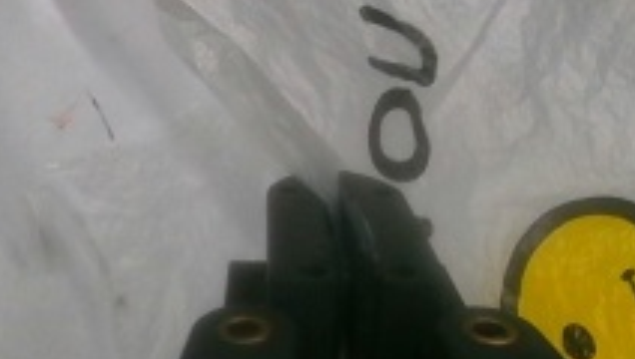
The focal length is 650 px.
Input: Could you estimate how far point (250, 163) is from the camera? Answer in a sentence.
Output: From the viewpoint of this photo, point (250, 163) is 8.3 inches away.
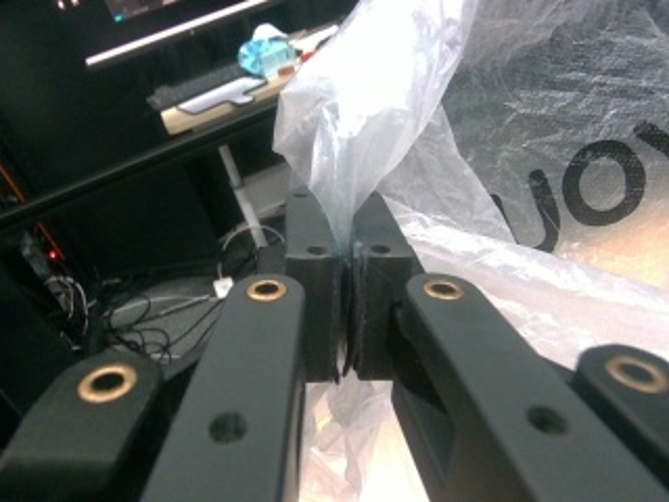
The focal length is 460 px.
Input: Could you estimate how far point (203, 258) is from the camera? Answer in a sentence.
Output: From the viewpoint of this photo, point (203, 258) is 67.3 inches away.
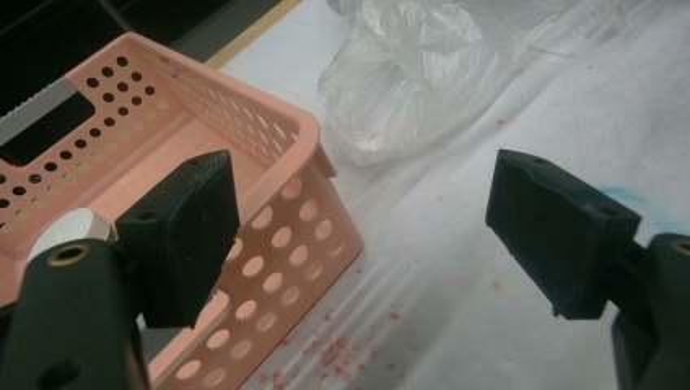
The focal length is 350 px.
Input: Could you estimate how far point (612, 285) is from the camera? Answer in a sentence.
Output: From the viewpoint of this photo, point (612, 285) is 2.9 inches away.
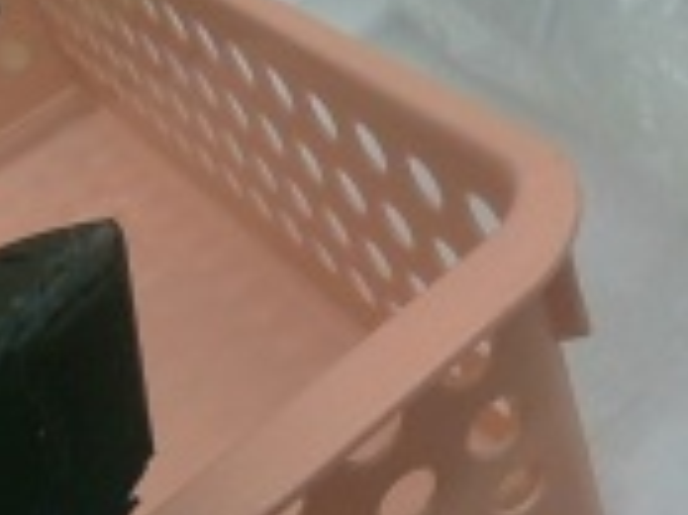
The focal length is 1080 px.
Input: Could you estimate how far point (482, 289) is from the camera? Answer in a sentence.
Output: From the viewpoint of this photo, point (482, 289) is 4.6 inches away.
